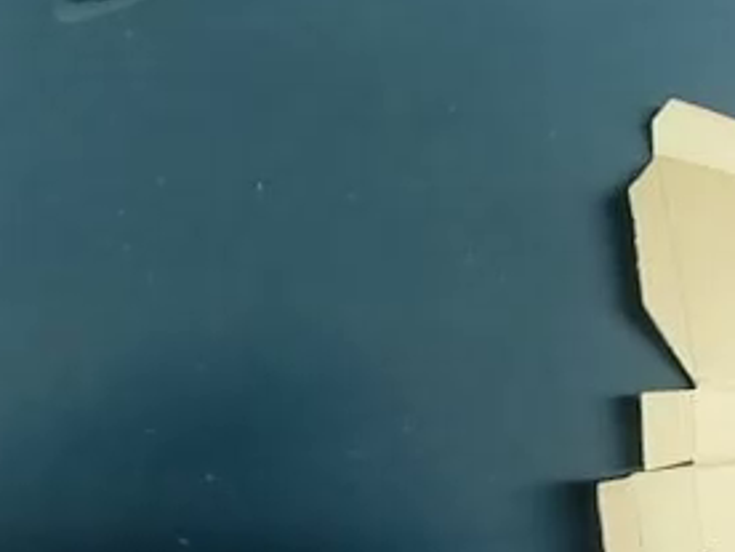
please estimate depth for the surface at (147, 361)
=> 22 centimetres
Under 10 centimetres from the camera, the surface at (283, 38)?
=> no
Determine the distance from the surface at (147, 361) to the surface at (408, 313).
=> 11 centimetres
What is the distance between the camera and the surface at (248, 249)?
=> 24 centimetres
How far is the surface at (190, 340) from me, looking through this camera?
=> 23 centimetres
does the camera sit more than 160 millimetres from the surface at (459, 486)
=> yes
